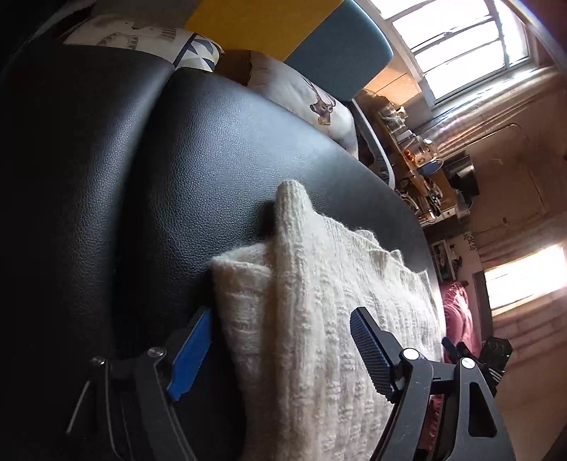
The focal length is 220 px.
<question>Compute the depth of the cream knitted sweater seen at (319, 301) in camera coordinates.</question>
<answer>Depth: 13.0 centimeters.</answer>
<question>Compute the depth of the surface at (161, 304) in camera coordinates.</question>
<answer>Depth: 11.4 centimeters.</answer>
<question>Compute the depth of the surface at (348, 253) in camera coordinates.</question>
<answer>Depth: 20.0 centimeters.</answer>
